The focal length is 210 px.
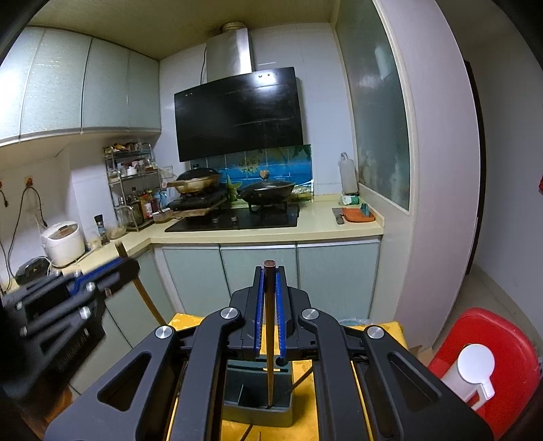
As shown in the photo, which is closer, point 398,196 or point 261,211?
point 398,196

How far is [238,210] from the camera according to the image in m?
1.282

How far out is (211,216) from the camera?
1232 mm

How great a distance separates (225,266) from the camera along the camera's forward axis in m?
1.000

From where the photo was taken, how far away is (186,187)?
1091 millimetres

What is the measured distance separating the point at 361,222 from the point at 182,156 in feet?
3.884

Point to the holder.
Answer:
(258,403)

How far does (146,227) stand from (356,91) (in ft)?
5.142

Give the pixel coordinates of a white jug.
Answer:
(470, 372)

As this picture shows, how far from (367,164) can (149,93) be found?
5.278ft

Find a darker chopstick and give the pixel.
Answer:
[269,339]

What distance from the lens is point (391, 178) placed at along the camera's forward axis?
0.703 meters

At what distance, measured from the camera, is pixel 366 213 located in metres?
0.897

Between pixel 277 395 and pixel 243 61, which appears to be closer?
pixel 277 395

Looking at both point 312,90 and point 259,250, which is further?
point 312,90

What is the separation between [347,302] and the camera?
3.138 feet

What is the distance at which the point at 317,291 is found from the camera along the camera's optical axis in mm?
961

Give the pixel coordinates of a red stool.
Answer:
(489,343)

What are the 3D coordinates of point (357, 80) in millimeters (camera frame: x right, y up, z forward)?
(483, 779, 870)

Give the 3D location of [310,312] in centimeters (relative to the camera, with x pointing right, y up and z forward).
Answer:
(1.6, -3.5, 7.5)

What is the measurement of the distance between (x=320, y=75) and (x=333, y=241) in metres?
1.088
